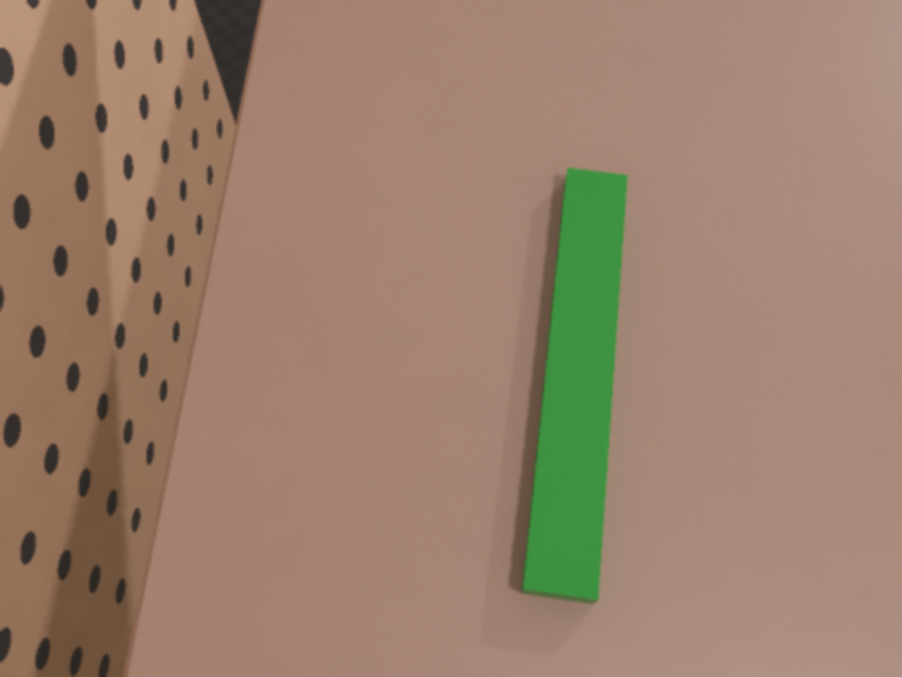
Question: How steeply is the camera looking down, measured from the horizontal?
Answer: Approx. 65 deg

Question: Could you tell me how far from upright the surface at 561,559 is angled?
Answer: Approx. 90 deg

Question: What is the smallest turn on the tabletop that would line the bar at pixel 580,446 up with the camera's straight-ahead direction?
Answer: Approx. 7 deg

